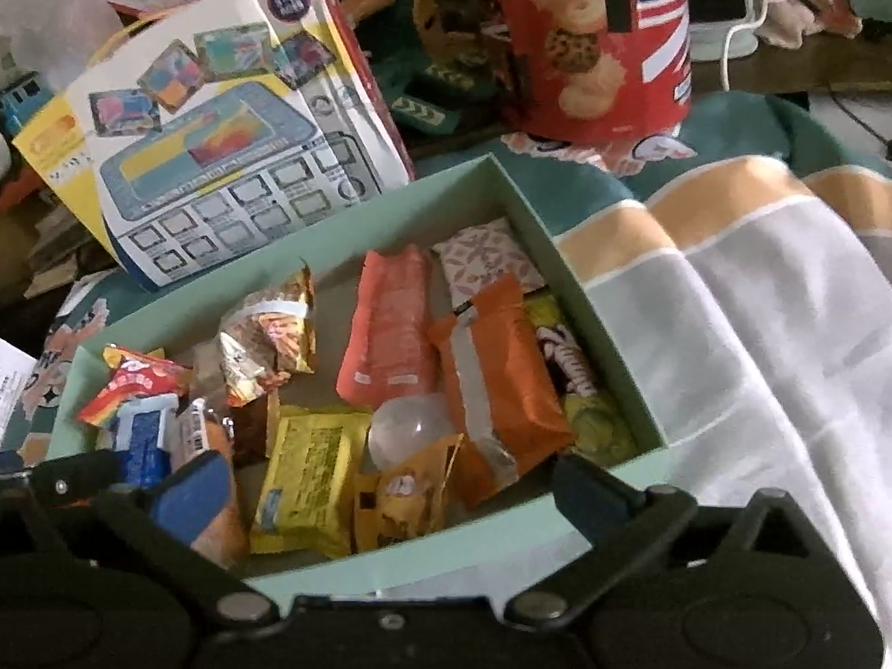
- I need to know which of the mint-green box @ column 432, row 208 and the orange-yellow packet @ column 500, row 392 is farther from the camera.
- The mint-green box.
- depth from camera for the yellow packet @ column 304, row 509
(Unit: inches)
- 10.1 in.
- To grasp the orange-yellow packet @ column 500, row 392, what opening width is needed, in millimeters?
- 54 mm.
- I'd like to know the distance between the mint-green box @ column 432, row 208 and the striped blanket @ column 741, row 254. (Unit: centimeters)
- 22.2 cm.
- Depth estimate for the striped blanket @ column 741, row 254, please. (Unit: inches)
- 10.6 in.
